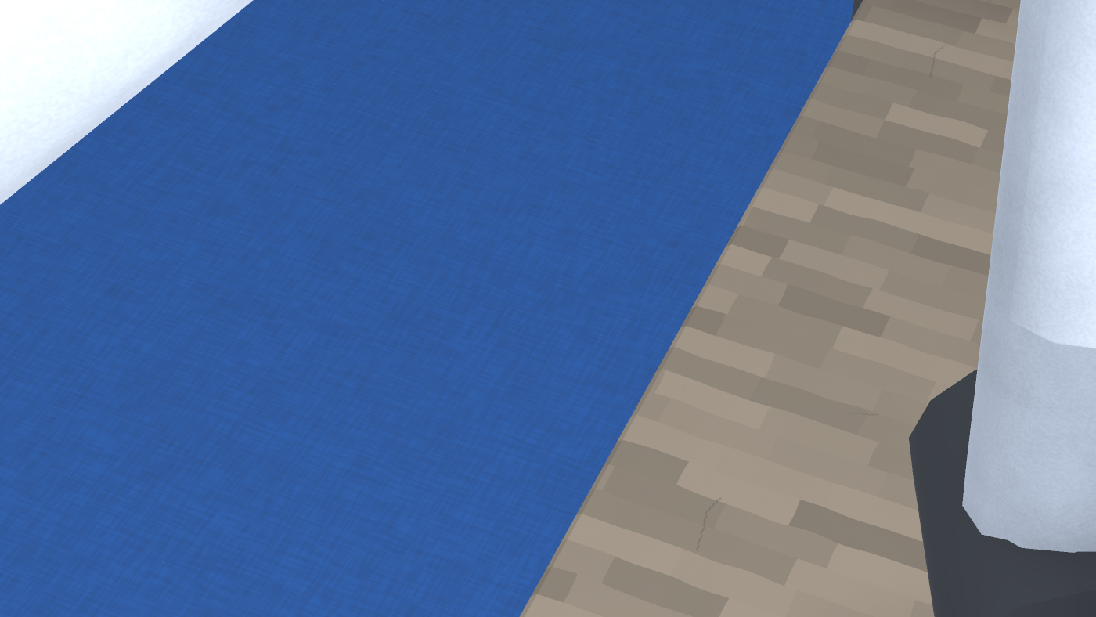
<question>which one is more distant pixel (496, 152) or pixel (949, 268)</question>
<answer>pixel (496, 152)</answer>
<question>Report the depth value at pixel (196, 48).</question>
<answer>228.1 centimeters</answer>
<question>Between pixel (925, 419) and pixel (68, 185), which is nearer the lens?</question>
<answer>pixel (925, 419)</answer>
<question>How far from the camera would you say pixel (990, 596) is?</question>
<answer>44.2 centimeters</answer>
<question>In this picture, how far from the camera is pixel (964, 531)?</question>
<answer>45.9 centimeters</answer>
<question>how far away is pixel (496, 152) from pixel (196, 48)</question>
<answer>39.1 centimeters</answer>
